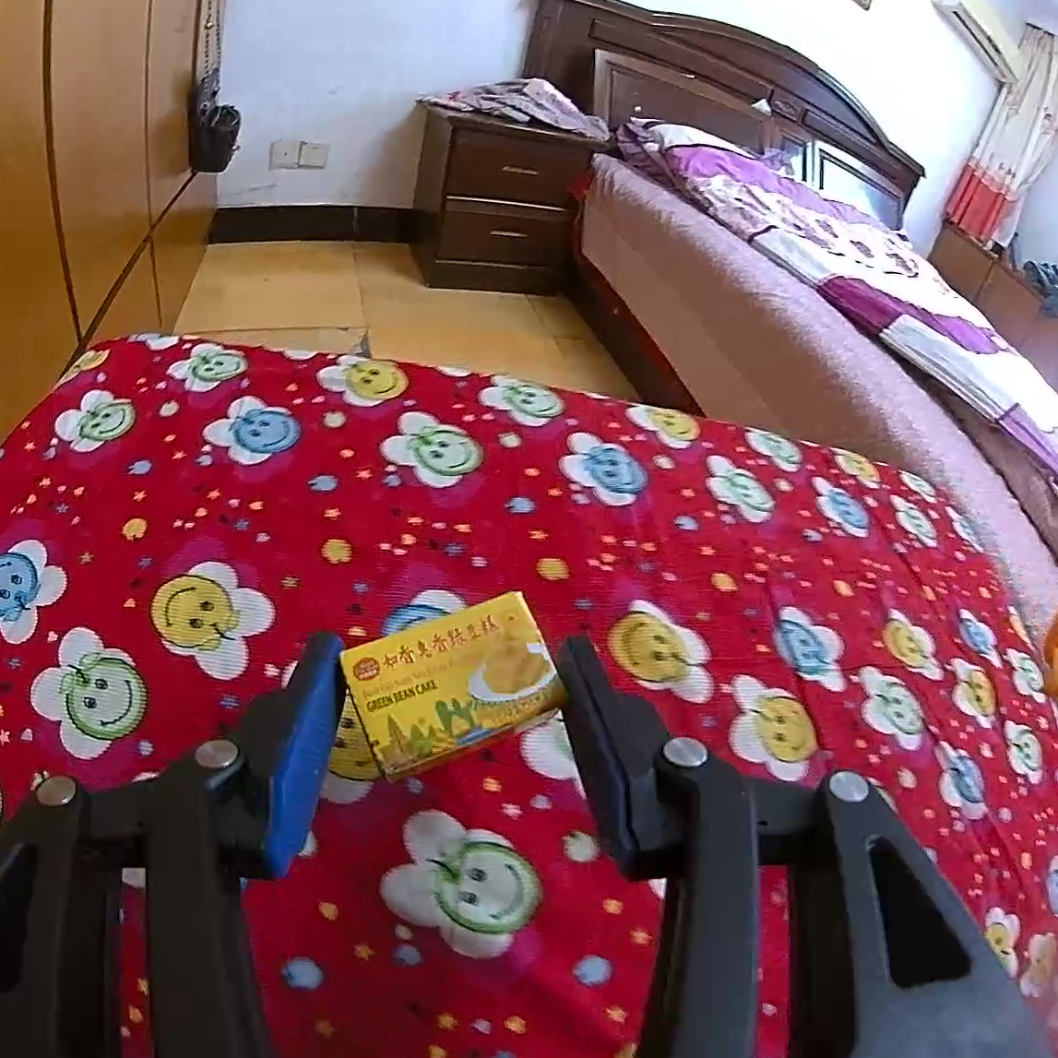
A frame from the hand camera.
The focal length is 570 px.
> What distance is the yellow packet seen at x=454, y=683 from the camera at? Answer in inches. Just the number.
4.2
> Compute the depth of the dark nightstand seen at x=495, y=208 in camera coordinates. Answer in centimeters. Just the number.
138.7
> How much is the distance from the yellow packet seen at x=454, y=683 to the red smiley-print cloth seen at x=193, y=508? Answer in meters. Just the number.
0.127
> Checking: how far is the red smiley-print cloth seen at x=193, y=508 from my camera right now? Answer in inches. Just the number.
7.3
